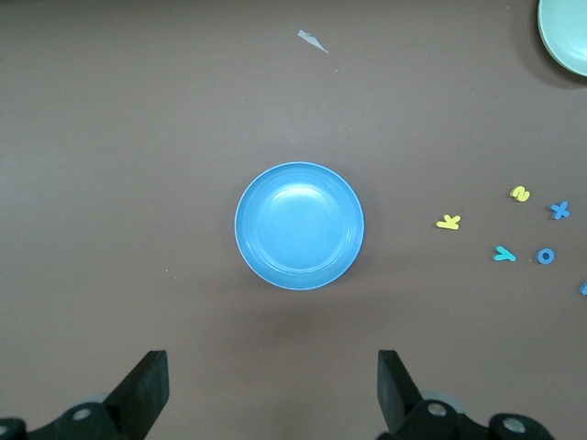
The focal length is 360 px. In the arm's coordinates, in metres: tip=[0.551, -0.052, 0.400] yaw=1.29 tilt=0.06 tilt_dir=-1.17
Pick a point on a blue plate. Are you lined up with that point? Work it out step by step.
Blue plate: pixel (298, 219)
Where the gripper would land: (301, 231)
Gap right in the picture ≈ -0.005 m
Gap up in the picture ≈ 0.018 m
Picture right, in the arm's axes = (cos(yaw), sin(yaw)) = (cos(1.29), sin(1.29)) = (0.277, 0.961)
Picture up, in the arm's axes = (-sin(yaw), cos(yaw)) = (-0.961, 0.277)
Move = gap right * picture right + gap up * picture up = -0.005 * (0.277, 0.961) + 0.018 * (-0.961, 0.277) = (-0.019, 0.000) m
Target = tip + move = (0.551, -0.052) + (-0.019, 0.000) = (0.532, -0.052) m
Length of the move = sqrt((-0.019)^2 + 0.000^2) = 0.019 m
Lined up (within 0.02 m)? 0.019 < 0.02, so yes
